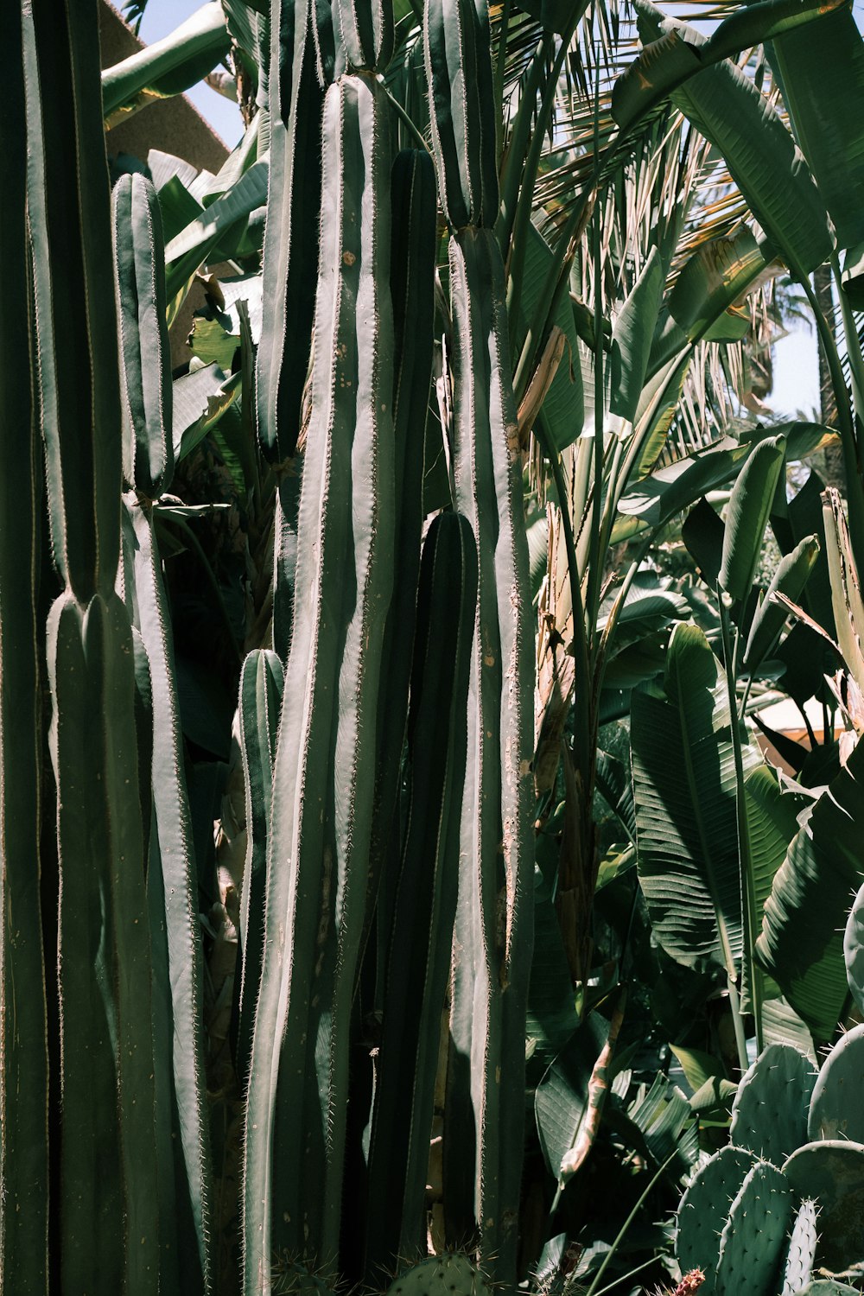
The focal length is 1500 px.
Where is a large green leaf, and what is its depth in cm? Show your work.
Position in the image: (688, 809)
Edge pixels: (680, 625), (698, 969)
Size in pixels = √((698 - 680)² + (969 - 625)²) = 344 px
True size ≈ 73.6 cm
Depth = focal length · true size / size in pixels = 1500 · 73.6 / 344 = 320.9 cm
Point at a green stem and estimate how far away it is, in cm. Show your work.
Position in the image: (741, 839)
Edge pixels: (718, 586), (745, 1068)
Size in pixels = √((745 - 718)² + (1068 - 586)²) = 483 px
True size ≈ 90.3 cm
Depth = focal length · true size / size in pixels = 1500 · 90.3 / 483 = 280.4 cm
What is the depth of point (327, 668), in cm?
191.0
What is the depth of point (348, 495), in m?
1.962
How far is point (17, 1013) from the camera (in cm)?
174.7
